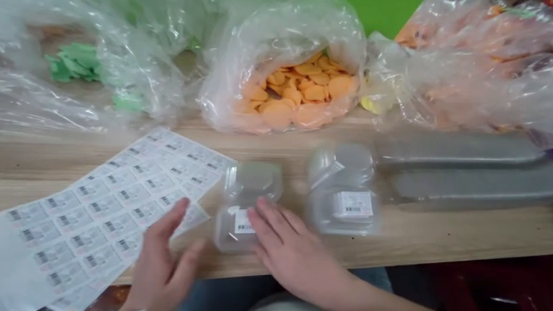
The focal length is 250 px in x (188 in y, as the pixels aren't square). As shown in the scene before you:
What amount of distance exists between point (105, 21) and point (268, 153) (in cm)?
35.3

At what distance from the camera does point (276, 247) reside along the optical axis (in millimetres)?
274

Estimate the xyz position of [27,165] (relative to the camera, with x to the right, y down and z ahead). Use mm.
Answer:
(-365, 20, 381)

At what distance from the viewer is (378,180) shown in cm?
39.0

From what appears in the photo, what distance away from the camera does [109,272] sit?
1.033ft

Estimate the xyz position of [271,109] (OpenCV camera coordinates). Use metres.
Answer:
(-0.007, -0.115, 0.485)

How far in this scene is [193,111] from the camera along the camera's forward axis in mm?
466

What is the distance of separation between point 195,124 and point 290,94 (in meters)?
0.20

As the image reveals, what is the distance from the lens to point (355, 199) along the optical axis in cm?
30.6

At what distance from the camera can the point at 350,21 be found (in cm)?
36.2

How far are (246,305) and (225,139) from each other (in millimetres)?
350

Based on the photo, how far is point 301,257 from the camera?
267 millimetres

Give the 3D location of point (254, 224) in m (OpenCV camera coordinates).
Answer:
(-0.026, 0.111, 0.300)

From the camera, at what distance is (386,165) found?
39.7 centimetres

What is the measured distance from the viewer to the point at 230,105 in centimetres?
40.6
